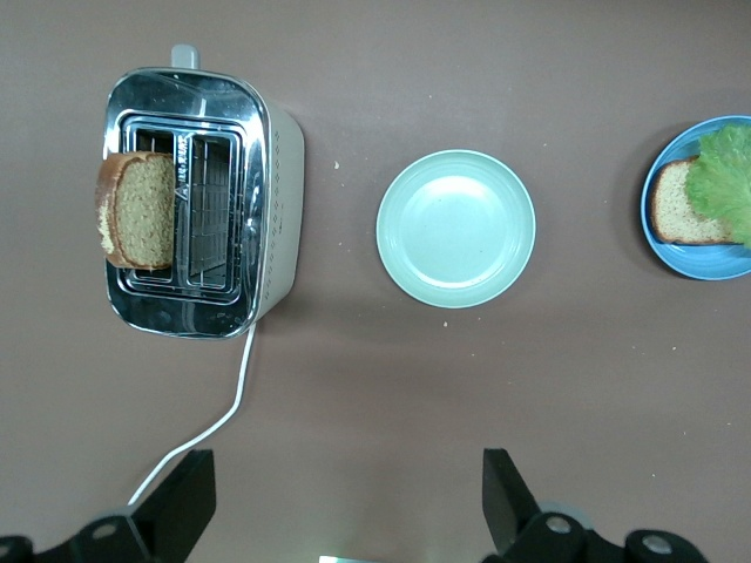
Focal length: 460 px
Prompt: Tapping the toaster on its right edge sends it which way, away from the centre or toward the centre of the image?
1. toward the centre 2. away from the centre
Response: 2

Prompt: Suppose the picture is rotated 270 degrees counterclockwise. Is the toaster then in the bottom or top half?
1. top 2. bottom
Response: 1

